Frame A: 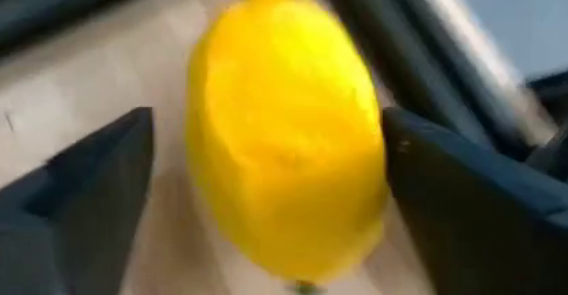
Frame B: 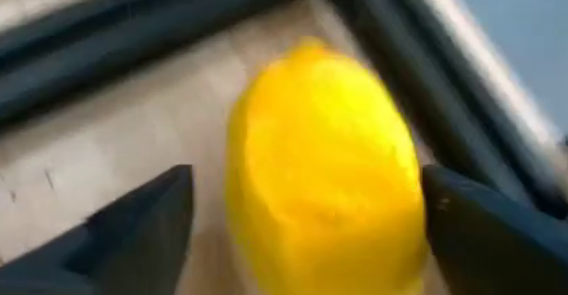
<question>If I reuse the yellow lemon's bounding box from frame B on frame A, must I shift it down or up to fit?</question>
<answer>up</answer>
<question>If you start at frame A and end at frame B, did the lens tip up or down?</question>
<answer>up</answer>
